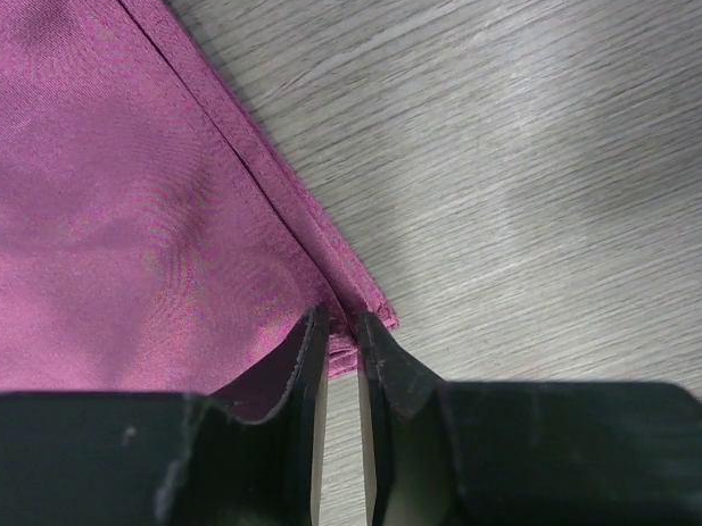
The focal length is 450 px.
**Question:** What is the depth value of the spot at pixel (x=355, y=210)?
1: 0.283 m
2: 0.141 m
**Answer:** 2

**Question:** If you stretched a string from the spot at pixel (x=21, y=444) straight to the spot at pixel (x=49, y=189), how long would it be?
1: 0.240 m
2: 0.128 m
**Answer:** 2

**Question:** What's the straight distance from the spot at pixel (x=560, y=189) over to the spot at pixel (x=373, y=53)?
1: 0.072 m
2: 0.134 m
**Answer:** 1

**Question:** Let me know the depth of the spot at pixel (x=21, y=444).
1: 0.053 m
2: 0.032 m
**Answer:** 2

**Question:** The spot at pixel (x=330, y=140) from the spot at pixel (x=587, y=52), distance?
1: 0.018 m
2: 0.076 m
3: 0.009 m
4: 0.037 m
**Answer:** 2

